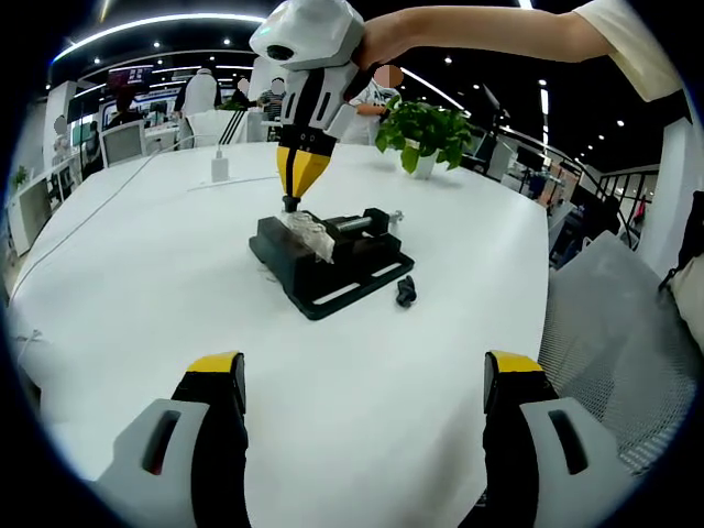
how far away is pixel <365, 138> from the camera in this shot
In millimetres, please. 1450
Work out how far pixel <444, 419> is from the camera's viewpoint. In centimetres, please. 12.3
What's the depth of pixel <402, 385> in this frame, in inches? 5.7
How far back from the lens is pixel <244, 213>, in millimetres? 317
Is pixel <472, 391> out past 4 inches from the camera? Yes.
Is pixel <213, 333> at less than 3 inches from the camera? No.
